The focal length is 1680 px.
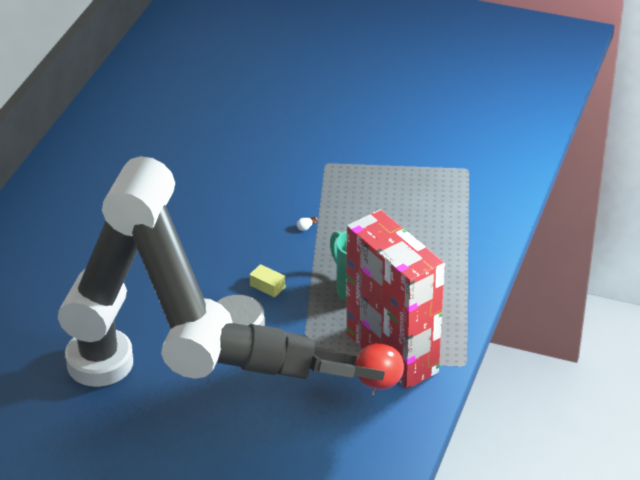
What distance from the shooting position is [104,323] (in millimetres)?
2438

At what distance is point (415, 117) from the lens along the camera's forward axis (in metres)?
3.040

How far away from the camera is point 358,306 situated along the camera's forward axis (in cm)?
253.7

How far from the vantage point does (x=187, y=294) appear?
2.299 metres

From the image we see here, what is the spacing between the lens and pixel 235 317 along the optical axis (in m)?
2.588

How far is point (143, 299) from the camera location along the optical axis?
2673 mm

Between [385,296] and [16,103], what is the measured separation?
2.673 ft

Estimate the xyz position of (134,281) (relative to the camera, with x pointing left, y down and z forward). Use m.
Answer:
(0.299, 0.067, 2.706)

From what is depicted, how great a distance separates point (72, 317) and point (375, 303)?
0.445 meters

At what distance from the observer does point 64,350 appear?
258.6 centimetres

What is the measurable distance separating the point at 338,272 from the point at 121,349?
36.4 cm

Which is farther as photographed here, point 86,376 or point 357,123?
point 357,123

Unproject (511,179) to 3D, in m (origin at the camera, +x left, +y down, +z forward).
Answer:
(-0.331, -0.105, 2.900)

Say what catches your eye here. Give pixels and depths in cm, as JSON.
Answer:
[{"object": "box", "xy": [394, 294], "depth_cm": 242.8}]

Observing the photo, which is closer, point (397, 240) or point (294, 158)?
point (397, 240)

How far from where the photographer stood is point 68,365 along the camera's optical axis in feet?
8.292

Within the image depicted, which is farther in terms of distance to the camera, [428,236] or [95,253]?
[428,236]

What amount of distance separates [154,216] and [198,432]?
362 millimetres
